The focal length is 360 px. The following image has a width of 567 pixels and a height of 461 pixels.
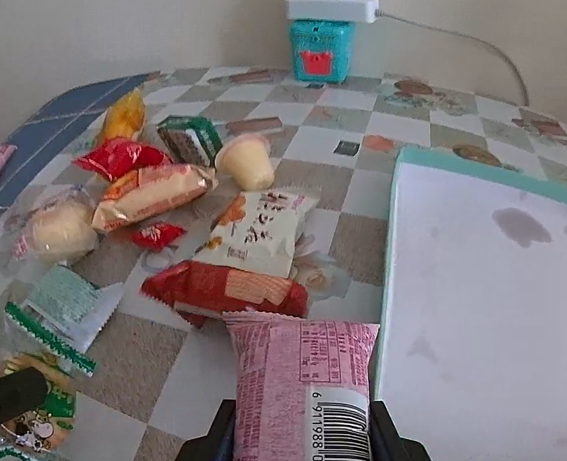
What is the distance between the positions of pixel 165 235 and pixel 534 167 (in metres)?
0.369

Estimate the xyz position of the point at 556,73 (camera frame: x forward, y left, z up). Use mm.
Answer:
(376, -387, 266)

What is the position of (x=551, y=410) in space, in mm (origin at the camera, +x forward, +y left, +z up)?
(141, -156, -93)

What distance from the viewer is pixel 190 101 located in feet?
1.484

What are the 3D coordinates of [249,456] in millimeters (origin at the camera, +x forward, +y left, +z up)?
(81, 10, -60)

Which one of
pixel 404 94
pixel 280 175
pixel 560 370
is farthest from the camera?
pixel 404 94

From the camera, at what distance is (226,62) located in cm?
55.1

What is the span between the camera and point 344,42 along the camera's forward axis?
0.417 metres

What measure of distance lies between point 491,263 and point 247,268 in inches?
6.62

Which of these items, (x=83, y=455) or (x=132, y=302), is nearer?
(x=83, y=455)

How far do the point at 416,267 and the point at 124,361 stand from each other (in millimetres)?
196

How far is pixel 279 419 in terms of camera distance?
89 mm

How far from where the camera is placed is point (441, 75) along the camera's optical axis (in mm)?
461

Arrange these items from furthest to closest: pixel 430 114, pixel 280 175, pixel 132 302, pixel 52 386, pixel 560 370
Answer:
pixel 430 114 > pixel 280 175 > pixel 132 302 > pixel 560 370 > pixel 52 386

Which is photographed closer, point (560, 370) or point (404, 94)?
point (560, 370)

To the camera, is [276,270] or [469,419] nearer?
[469,419]

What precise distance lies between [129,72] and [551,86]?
71.9 cm

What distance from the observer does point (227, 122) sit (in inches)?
15.38

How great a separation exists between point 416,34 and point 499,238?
0.352 m

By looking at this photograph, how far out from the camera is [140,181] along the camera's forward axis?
25.7cm

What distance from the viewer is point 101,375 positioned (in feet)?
0.604

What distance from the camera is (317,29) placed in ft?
1.345

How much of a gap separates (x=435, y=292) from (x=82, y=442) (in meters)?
0.234
